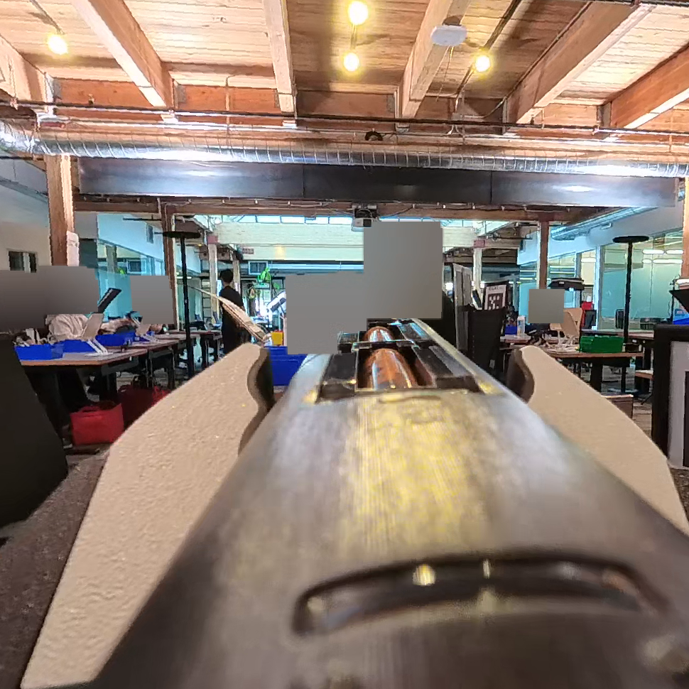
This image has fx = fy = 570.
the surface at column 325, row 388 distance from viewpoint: 3.8 in
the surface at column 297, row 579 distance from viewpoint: 2.0 in
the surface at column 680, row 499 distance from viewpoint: 3.1 in
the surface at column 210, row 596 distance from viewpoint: 2.2 in
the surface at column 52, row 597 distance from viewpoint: 2.8 in
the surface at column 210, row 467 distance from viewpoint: 3.5 in
